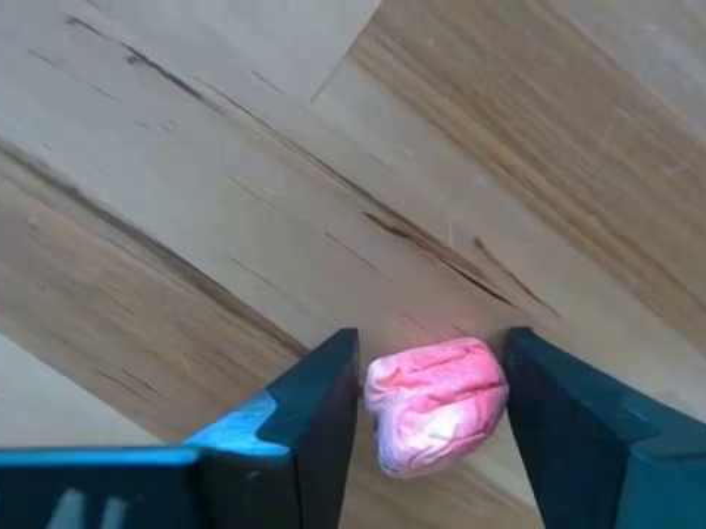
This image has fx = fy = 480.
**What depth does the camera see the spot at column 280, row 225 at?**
~4.1 inches

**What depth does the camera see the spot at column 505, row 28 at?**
~3.6 inches

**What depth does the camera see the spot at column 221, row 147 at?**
~4.0 inches

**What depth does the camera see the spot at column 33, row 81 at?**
~4.1 inches

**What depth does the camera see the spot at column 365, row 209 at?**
~4.0 inches

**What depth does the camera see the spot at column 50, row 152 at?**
~4.2 inches

